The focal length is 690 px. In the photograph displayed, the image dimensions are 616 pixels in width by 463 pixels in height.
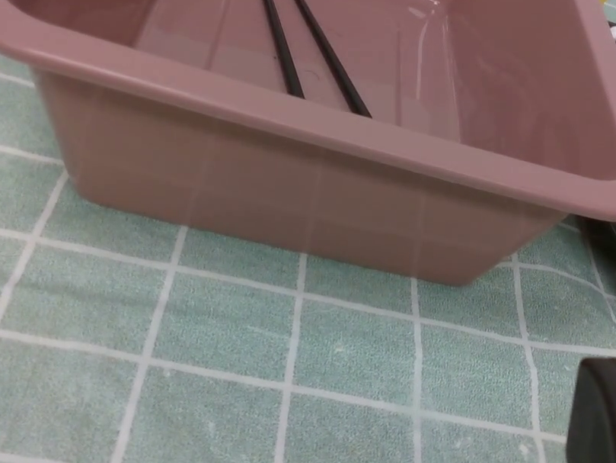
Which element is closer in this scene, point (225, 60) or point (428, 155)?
point (428, 155)

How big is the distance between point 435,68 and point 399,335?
194 mm

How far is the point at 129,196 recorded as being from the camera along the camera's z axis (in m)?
0.250

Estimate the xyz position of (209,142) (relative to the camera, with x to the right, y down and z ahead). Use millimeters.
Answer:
(-30, -27, 211)

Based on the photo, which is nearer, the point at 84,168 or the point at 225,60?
the point at 84,168

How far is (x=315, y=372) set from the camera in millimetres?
239

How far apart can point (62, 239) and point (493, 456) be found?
168 mm

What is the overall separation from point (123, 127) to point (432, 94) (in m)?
0.208

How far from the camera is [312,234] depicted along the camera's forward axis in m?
0.256

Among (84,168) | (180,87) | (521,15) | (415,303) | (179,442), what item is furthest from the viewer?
(521,15)

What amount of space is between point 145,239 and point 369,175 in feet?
0.300

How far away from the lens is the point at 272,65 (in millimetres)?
350

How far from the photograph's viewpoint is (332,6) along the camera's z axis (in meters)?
0.403

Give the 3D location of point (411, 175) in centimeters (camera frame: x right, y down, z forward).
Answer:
(3.2, -1.7, 21.1)

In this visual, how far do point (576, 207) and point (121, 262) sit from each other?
0.505 ft

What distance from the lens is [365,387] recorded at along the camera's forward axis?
240 mm

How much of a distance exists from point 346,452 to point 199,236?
97 millimetres

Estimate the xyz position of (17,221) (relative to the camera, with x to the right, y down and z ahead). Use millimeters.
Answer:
(-100, -3, 248)

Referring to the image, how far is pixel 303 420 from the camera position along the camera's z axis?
226mm

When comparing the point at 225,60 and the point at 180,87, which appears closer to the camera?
the point at 180,87

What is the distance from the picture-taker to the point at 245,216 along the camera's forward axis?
0.822 ft

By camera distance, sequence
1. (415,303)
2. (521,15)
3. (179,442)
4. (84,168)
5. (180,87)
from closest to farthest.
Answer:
(180,87)
(179,442)
(84,168)
(415,303)
(521,15)

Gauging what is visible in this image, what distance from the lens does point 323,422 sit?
22.7 cm
